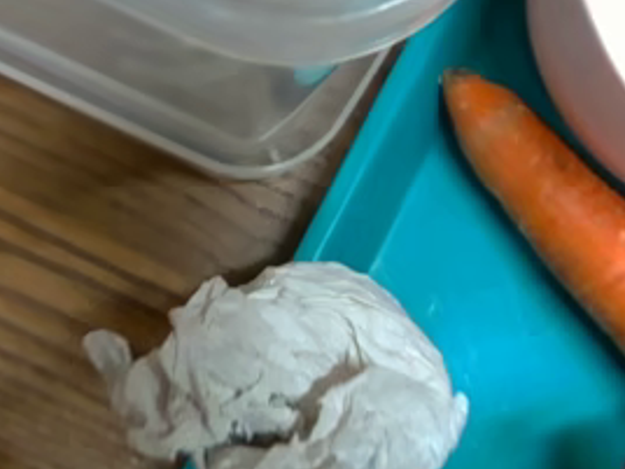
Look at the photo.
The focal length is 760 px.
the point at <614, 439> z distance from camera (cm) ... 16.9
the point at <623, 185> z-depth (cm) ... 17.1
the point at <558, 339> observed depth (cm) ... 17.0
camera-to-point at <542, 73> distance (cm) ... 16.4
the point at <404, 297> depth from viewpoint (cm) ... 16.7
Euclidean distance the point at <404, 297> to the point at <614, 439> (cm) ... 5.5
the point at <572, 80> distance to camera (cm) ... 14.8
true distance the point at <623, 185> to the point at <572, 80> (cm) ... 3.4
